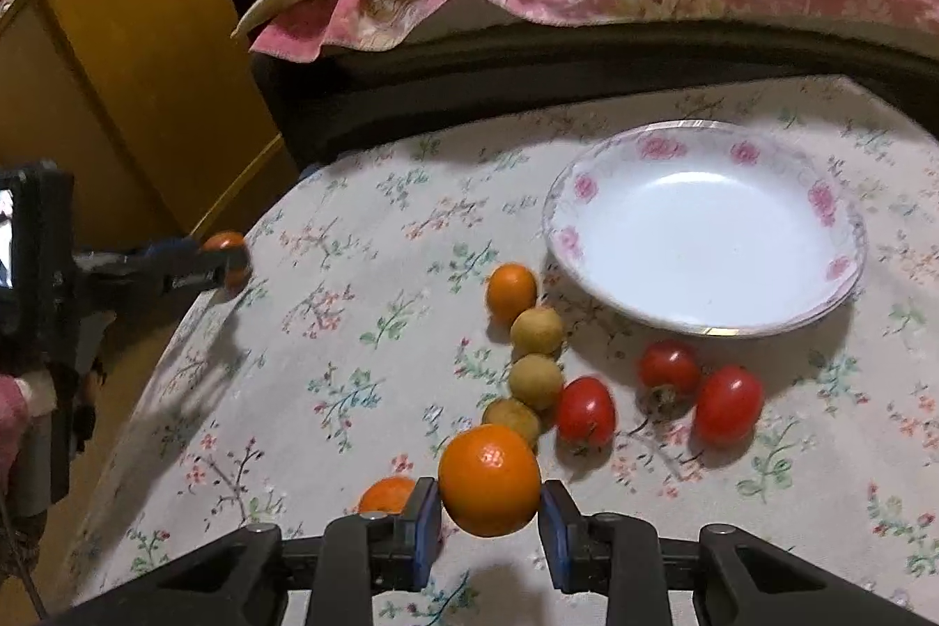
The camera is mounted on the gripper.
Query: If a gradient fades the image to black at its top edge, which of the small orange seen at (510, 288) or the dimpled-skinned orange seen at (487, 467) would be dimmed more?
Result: The small orange.
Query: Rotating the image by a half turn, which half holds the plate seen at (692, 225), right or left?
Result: Left.
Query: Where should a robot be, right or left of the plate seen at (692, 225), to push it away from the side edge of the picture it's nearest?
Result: Right.
